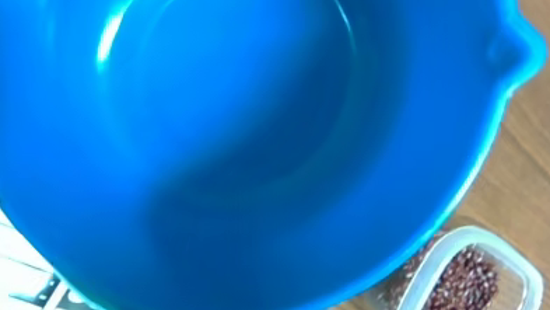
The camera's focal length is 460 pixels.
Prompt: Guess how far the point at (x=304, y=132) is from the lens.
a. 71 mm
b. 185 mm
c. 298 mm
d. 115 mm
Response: d. 115 mm

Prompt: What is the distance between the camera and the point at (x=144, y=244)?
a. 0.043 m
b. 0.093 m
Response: b. 0.093 m

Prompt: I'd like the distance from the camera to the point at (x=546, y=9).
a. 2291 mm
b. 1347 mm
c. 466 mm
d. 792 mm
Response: c. 466 mm

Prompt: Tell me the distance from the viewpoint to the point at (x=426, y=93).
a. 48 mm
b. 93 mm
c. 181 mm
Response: b. 93 mm

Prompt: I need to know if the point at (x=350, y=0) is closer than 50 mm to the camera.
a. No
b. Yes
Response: a. No

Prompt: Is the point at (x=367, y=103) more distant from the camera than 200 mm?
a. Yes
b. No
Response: b. No

